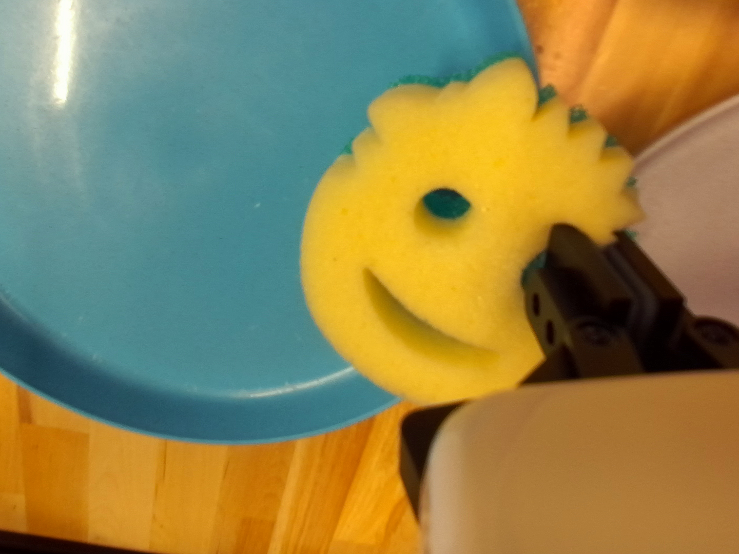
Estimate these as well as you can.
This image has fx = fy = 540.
How far does the surface at (139, 448) lie from the point of view of this shot? Round it.
11 inches.
Is the surface at (608, 446) or is the surface at (137, 73) the farther one from the camera?
The surface at (137, 73).
please estimate depth for the surface at (135, 336)
Round it.
10 inches.
Tell me if the surface at (650, 506) is beyond 4 inches from the camera. Yes or no?
No.
